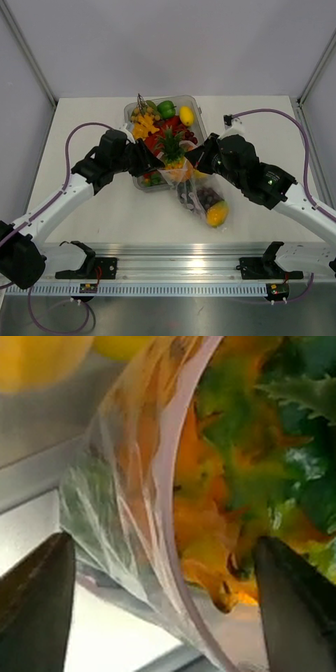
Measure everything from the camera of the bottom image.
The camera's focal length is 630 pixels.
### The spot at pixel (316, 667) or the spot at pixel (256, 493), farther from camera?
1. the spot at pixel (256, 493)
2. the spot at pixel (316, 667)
1

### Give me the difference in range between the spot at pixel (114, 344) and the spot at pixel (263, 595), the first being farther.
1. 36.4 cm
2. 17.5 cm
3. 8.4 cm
2

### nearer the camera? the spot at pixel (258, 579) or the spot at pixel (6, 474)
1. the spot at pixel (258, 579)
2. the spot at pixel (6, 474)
1

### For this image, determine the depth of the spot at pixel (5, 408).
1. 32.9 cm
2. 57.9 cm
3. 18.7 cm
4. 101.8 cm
1

